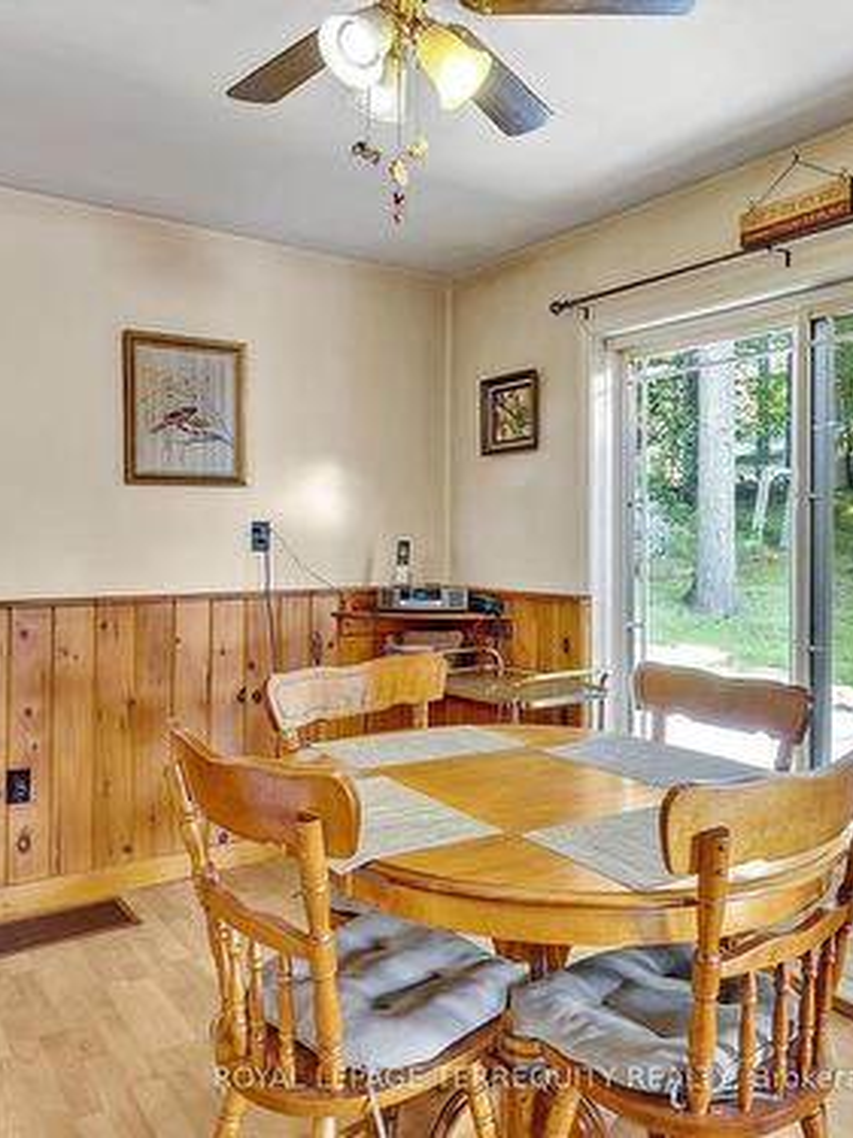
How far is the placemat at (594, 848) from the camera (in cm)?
145.0
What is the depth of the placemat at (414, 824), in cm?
154.3
